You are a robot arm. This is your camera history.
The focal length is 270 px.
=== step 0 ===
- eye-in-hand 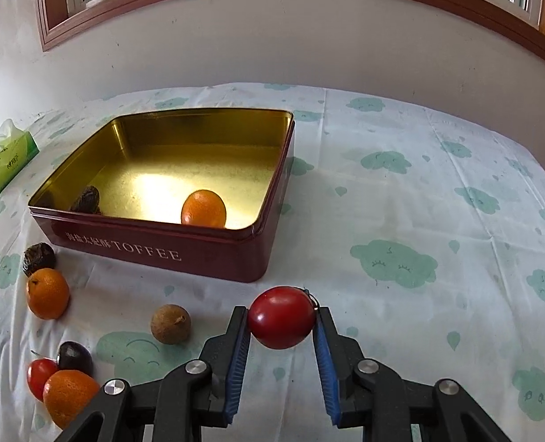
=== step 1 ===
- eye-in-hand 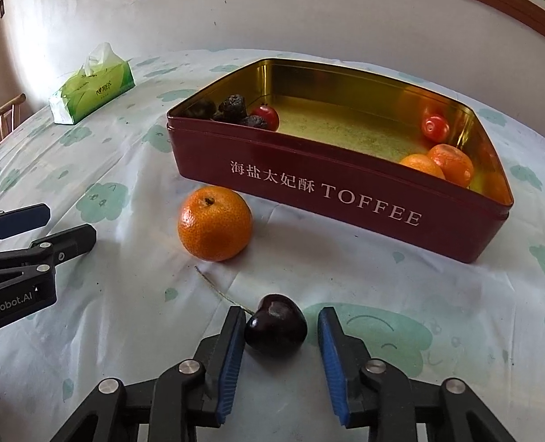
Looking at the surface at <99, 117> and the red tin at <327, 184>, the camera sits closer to the red tin at <327, 184>.
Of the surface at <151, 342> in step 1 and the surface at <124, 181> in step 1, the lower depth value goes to the surface at <151, 342> in step 1.
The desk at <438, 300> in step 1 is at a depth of 5.1 inches.
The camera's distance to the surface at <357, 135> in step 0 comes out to 13.2 inches.
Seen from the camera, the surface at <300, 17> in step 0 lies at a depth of 18.3 inches.
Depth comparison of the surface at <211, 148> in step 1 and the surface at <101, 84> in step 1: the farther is the surface at <101, 84> in step 1.
